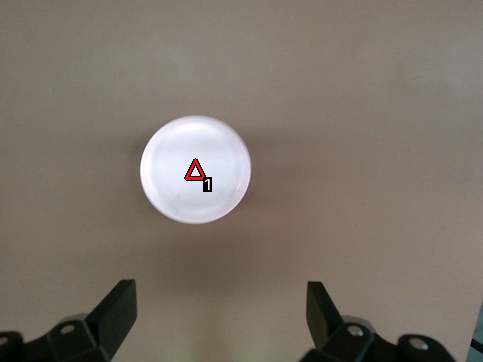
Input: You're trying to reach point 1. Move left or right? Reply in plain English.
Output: Aligning the TCP with point 1 requires a shift to the left.
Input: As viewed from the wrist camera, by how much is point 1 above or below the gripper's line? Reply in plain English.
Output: In the wrist view, the vertical jog that puts the tool tip in line with point 1 is 0.042 m up.
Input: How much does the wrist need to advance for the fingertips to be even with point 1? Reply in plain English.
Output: Looking down the gripper's axis, the fingertips are behind point 1 by 0.350 m.
